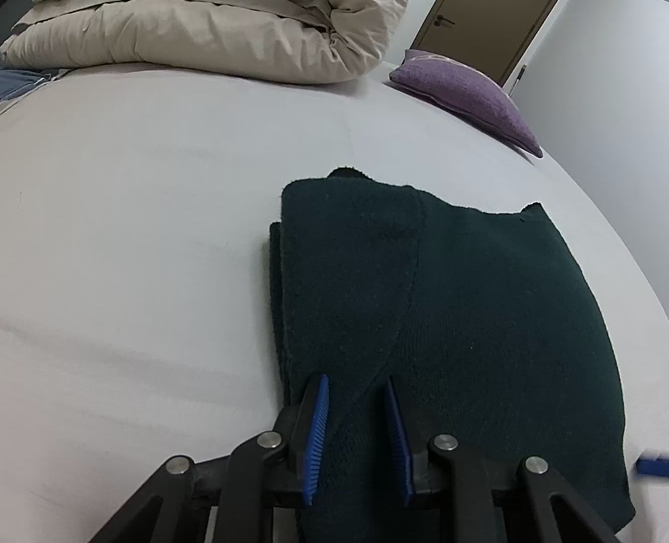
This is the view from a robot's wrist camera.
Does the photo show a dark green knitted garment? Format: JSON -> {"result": true}
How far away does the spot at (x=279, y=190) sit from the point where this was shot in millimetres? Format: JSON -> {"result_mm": 217}
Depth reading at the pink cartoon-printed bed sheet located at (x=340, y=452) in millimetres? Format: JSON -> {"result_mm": null}
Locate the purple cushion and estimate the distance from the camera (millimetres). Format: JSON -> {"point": [473, 94], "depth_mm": 606}
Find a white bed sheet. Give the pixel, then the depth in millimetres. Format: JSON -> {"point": [127, 239], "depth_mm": 148}
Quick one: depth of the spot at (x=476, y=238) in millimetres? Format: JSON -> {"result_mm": 201}
